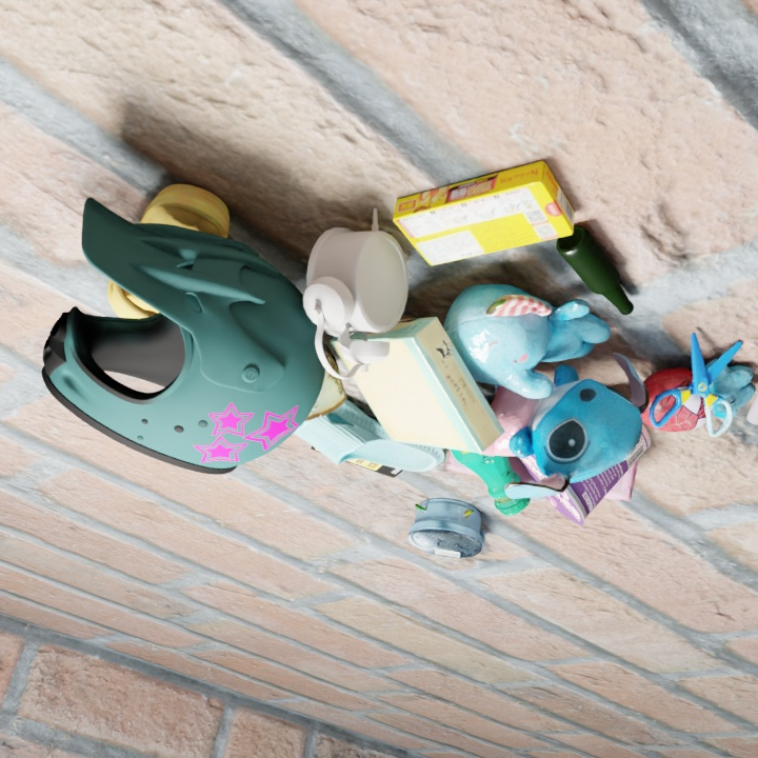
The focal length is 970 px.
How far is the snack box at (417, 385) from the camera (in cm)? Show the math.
Edge pixels: (398, 323), (478, 452)
True size across the line of sight ≈ 16.2 cm
Size in pixels = √((478 − 398)² + (452 − 323)²) = 152 px
Depth = focal length × true size / size in pixels = 970 × 16.2 / 152 = 103.4 cm
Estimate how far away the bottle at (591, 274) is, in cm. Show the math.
Edge pixels: (567, 236), (631, 312)
True size across the line of sight ≈ 9.6 cm
Size in pixels = √((631 − 567)² + (312 − 236)²) = 99 px
Depth = focal length × true size / size in pixels = 970 × 9.6 / 99 = 94.1 cm
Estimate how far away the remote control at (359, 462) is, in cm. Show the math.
Edge pixels: (316, 451), (401, 471)
True size across the line of sight ≈ 12.5 cm
Size in pixels = √((401 − 316)² + (471 − 451)²) = 87 px
Depth = focal length × true size / size in pixels = 970 × 12.5 / 87 = 139.4 cm
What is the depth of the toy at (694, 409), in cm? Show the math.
Edge pixels: (647, 393), (754, 386)
True size across the line of sight ≈ 11.8 cm
Size in pixels = √((754 − 647)² + (393 − 386)²) = 107 px
Depth = focal length × true size / size in pixels = 970 × 11.8 / 107 = 107.0 cm
